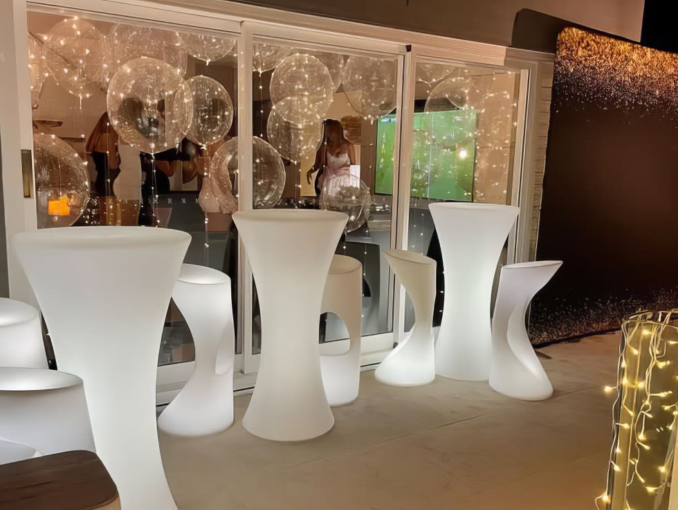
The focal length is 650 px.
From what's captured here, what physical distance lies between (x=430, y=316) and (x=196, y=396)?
130 cm

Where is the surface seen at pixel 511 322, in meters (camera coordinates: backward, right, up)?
(-3.34, 0.89, -0.35)

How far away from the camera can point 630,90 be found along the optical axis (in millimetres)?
4460

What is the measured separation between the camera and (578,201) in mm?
4296

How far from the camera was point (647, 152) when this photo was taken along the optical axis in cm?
471

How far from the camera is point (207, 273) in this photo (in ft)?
9.26

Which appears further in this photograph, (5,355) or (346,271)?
(346,271)

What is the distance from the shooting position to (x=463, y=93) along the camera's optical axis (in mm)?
4058

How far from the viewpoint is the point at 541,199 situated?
417 centimetres

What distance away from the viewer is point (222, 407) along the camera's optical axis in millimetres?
2802

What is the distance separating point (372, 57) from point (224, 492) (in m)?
2.45

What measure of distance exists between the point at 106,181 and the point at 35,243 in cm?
129

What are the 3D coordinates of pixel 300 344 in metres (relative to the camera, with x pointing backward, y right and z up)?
(-2.70, -0.16, -0.37)

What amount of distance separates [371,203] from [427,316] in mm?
804

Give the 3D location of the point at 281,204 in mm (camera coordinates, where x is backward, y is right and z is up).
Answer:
(-3506, -307, 270)

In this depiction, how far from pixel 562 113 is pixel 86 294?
3290mm

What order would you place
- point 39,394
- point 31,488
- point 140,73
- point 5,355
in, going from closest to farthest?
point 31,488, point 39,394, point 5,355, point 140,73

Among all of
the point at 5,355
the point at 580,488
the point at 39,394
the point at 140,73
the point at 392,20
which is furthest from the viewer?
the point at 392,20

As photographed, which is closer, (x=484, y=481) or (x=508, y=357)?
(x=484, y=481)

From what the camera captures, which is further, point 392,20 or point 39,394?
point 392,20

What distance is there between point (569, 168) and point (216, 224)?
234 cm

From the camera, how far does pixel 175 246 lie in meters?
1.82

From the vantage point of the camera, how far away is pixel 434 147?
398 centimetres
